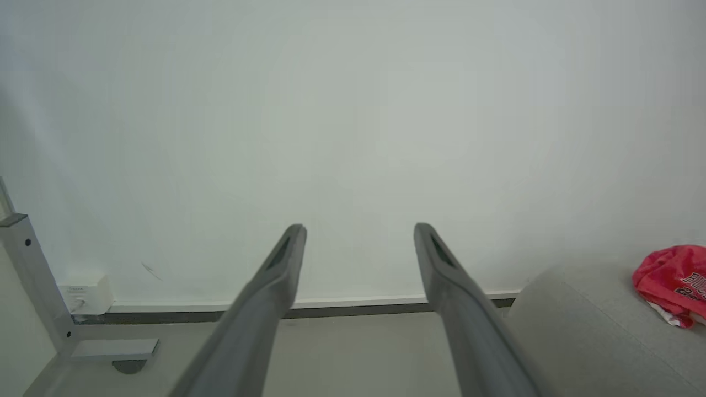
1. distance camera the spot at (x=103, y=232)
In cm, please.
58.5 cm
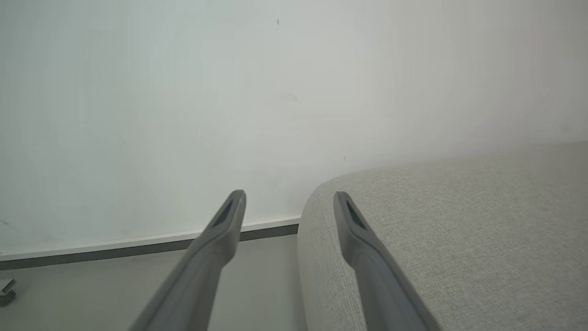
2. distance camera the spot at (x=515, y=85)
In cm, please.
55.3 cm
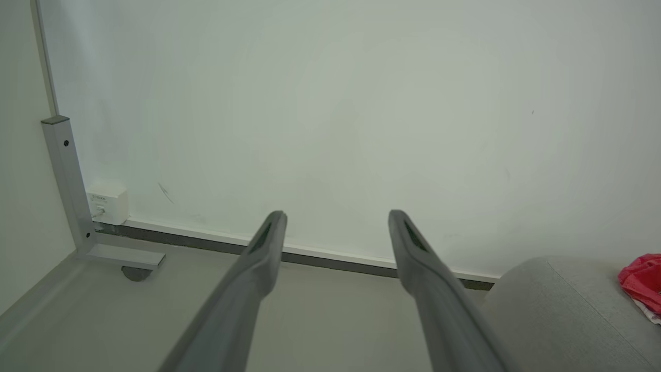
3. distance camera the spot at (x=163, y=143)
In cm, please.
61.6 cm
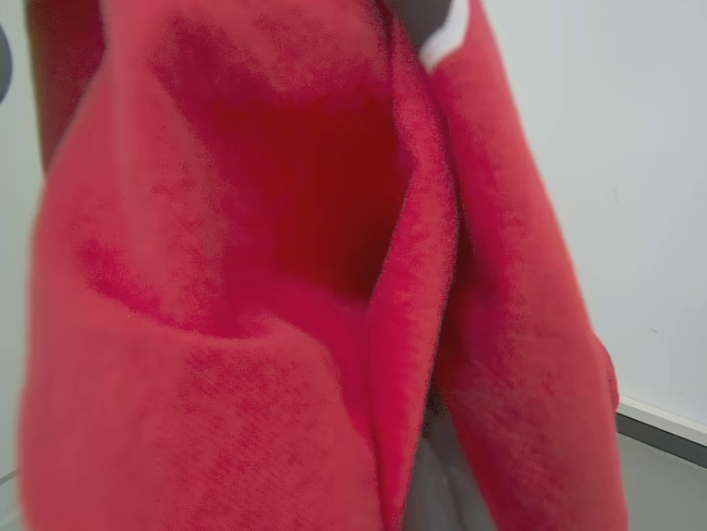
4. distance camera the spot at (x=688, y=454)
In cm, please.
56.7 cm
